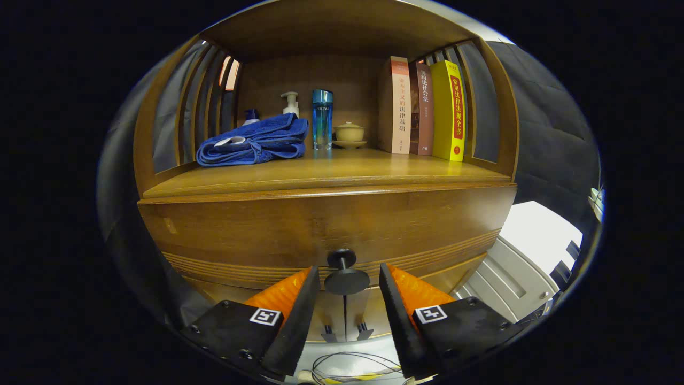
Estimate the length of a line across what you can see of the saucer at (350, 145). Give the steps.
Real size ≈ 6.8 cm
Edge pixels: (335, 144), (364, 144)
Size in pixels = 364 - 335 = 29 px
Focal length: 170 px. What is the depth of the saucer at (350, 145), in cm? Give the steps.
Distance = focal length * real size / size in pixels = 170 * 6.8 / 29 = 39.9 cm
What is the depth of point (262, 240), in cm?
13.3
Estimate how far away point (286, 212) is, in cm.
12.7
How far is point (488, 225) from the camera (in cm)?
19.0
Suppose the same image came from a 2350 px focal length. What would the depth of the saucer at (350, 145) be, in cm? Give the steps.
Distance = focal length * real size / size in pixels = 2350 * 6.8 / 29 = 551.0 cm
